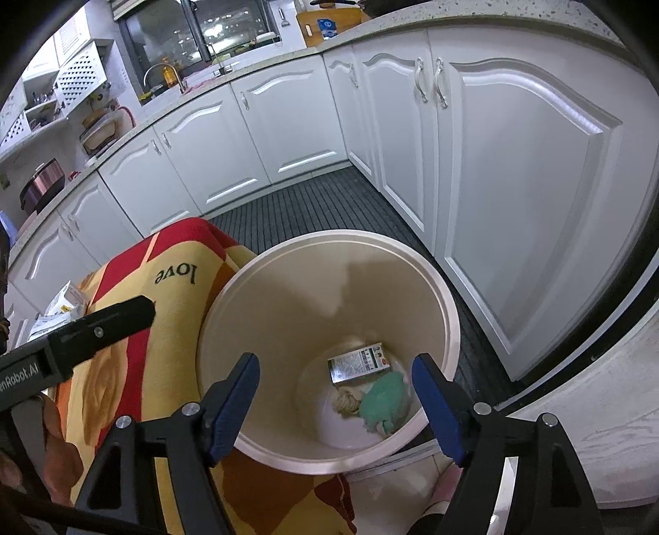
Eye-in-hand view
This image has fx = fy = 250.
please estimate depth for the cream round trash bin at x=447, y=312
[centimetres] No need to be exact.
21 centimetres
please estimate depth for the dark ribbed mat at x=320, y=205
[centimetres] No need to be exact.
117 centimetres
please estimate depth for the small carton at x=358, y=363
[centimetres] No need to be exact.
43 centimetres
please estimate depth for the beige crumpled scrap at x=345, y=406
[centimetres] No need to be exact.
40 centimetres
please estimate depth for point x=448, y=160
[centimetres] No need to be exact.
46 centimetres
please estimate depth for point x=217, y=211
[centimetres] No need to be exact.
137 centimetres
